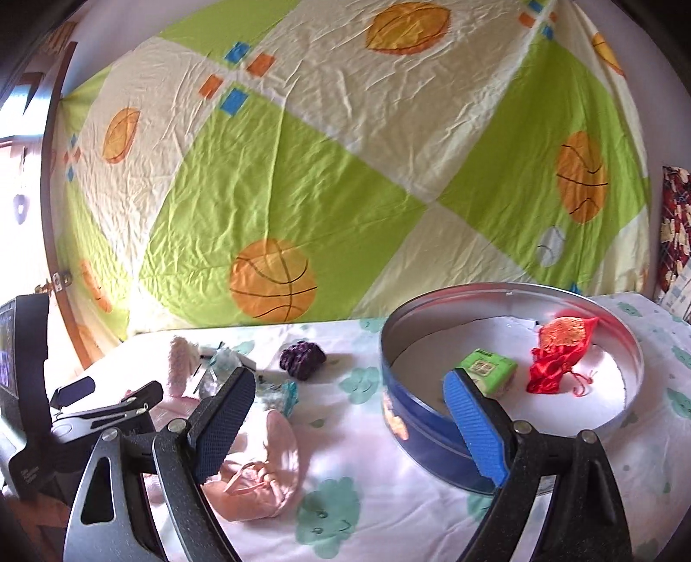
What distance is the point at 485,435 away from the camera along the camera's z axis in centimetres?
7.3

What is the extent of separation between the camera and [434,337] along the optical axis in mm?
330

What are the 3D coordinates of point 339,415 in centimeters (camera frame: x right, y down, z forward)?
(-0.8, 11.4, 24.0)

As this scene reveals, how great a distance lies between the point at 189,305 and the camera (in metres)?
0.44

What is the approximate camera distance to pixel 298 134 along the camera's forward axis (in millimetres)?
307

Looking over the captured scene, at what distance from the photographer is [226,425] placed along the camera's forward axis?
0.08 metres

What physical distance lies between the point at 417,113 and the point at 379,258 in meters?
0.22

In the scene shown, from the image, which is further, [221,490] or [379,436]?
[379,436]

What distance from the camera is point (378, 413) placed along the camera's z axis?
0.771ft

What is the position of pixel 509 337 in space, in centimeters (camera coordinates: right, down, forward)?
(21.0, 5.2, 29.7)

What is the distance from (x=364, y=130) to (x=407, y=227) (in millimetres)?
149

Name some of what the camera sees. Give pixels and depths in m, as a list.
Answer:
- white cloth (380, 437): 0.206 m
- pink pouch (263, 471): 0.167 m
- purple scrunchie (302, 359): 0.298 m
- round blue tin (432, 427): 0.142 m

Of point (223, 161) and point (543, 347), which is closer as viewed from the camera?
point (543, 347)

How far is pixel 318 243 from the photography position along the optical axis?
36.8 cm

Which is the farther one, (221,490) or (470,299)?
(470,299)

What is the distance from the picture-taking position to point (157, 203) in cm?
35.8

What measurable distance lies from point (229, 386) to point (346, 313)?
0.35 meters

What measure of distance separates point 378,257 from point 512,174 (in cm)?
25.4
